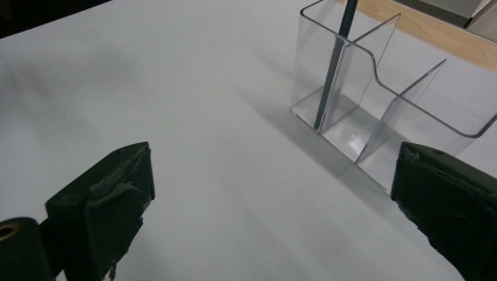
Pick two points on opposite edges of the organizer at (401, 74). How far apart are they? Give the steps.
Physical size ≈ 12.2 cm
Opposite edges: (298, 45), (465, 147)
Apparent size = √((465 - 298)² + (147 - 45)²) = 196 px
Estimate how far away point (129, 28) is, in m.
0.352
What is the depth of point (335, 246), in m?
0.183
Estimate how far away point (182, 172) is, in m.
0.223
